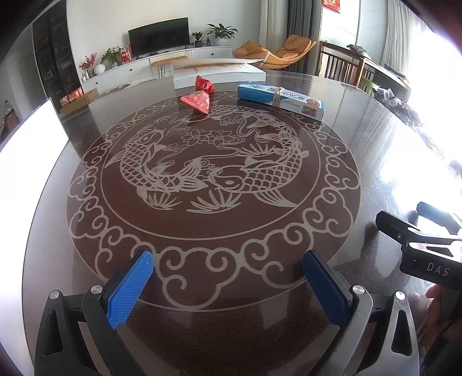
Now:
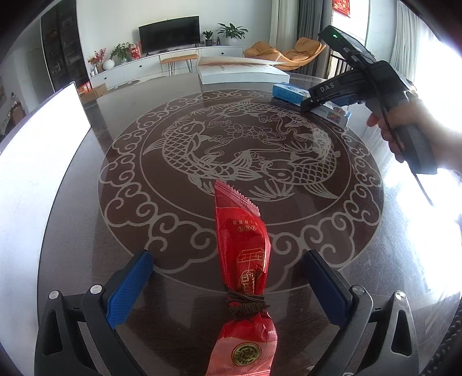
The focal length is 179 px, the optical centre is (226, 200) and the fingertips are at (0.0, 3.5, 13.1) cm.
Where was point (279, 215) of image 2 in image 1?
[220, 228]
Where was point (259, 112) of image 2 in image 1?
[222, 114]
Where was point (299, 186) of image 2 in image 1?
[248, 194]
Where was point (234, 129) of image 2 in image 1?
[191, 135]
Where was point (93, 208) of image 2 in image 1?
[62, 221]
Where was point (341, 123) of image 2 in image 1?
[318, 116]
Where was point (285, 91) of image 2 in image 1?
[251, 91]
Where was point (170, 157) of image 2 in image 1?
[125, 170]
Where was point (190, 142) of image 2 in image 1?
[146, 153]
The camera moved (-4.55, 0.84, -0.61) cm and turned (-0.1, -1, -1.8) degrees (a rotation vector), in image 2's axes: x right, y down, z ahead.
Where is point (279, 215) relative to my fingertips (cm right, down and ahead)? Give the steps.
Same point in image 1: (220, 228)
Lens distortion: small
Corrected for the turn = (220, 228) rotated by (0.1, 1, 1.8) degrees = (222, 228)
Disparity in x = 222 - 279 = -57 px
Pixels from centre = 222 - 226 = -4 px
Depth = (focal length · move right - pixels from centre · move ahead) / disparity = (179 · (-4.55) - (-4) · (-0.61)) / (-57) = (-814.45 - 2.44) / (-57) = -816.89 / (-57) = 14.3 cm
Right of the camera ≈ 4.4 cm
Down from the camera ≈ 1.2 cm
Offset = (right, down, depth) - fingertips = (4.4, 1.2, 14.3) - (0.0, 3.5, 13.1) = (4.4, -2.3, 1.2) cm
Between the fingers? no
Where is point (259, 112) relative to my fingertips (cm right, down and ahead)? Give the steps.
Same point in image 1: (222, 114)
Lens distortion: too large to triangulate
Estimated depth ≈ 23.6 cm
Right of the camera ≈ 4.8 cm
Down from the camera ≈ -13.0 cm
Offset = (right, down, depth) - fingertips = (4.8, -13.0, 23.6) - (0.0, 3.5, 13.1) = (4.8, -16.5, 10.5) cm
Between the fingers? no
